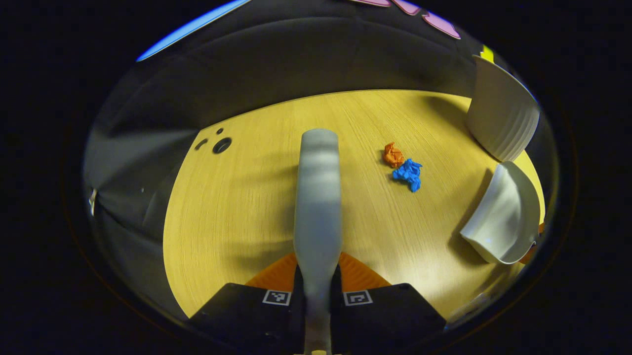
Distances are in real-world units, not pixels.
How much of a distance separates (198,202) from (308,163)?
23.6 cm

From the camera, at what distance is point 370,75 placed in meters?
0.300

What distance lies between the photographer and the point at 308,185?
0.126 metres

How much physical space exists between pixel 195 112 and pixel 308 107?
313 millimetres

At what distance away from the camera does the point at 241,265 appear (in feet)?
0.550

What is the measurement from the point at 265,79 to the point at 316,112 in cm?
15.9

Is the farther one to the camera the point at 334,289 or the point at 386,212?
the point at 386,212

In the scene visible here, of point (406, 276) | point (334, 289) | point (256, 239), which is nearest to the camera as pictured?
point (334, 289)

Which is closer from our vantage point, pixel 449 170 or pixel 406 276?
pixel 406 276

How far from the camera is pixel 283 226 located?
0.625 feet

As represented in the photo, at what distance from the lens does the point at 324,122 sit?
282 millimetres

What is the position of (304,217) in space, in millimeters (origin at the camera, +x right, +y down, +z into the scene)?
(-9, 30, 115)

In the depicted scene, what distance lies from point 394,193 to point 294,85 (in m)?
0.347

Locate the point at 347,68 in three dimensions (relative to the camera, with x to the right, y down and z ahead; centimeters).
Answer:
(7.4, -30.8, 27.9)

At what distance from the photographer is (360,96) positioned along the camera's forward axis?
32.6 centimetres

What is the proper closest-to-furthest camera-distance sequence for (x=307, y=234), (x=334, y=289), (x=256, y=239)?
(x=334, y=289)
(x=307, y=234)
(x=256, y=239)

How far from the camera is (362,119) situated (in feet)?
0.899

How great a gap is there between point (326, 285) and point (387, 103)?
15.44 inches

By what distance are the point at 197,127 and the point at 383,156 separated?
489mm

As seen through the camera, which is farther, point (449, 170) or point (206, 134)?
point (206, 134)

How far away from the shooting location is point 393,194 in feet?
0.619

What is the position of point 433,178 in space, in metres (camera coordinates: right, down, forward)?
(0.172, -0.005, 0.189)

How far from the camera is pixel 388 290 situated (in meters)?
0.064
